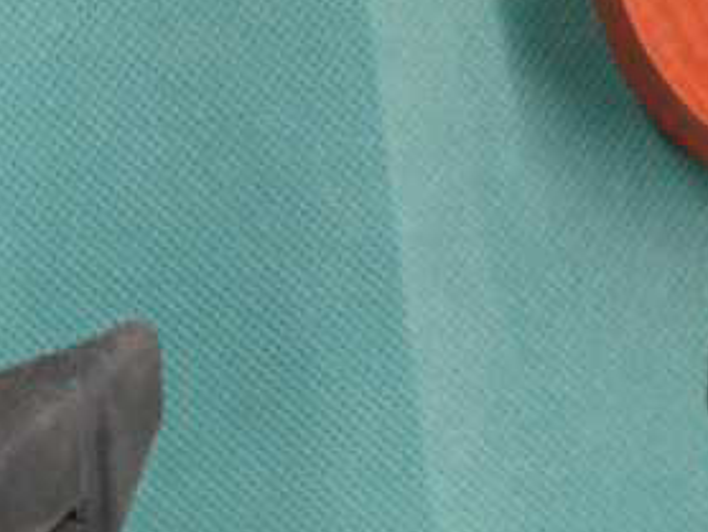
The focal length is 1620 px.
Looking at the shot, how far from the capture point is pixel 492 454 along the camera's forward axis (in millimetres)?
221

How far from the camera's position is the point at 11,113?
0.223 meters

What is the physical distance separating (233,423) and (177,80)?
0.157 ft

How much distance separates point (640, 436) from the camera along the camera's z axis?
0.728 ft

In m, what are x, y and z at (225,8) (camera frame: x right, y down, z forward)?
(-0.018, -0.036, 0.225)

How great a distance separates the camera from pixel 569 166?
224mm

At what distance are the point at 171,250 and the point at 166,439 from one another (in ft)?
0.084

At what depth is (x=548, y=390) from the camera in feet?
0.729

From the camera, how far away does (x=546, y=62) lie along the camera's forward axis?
0.225 meters

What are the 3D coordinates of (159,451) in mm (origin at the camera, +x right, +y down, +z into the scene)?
(-26, 25, 220)

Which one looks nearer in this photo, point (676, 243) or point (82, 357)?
point (82, 357)

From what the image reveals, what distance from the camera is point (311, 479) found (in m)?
0.220

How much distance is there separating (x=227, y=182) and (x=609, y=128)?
53 millimetres

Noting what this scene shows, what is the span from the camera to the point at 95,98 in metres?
0.224

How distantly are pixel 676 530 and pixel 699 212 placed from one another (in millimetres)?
44

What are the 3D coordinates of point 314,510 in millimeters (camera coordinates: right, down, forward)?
(-5, 33, 220)

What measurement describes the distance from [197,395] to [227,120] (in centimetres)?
3.8

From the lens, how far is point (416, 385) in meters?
0.222

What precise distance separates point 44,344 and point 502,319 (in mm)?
63

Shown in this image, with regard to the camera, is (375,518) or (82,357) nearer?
(82,357)
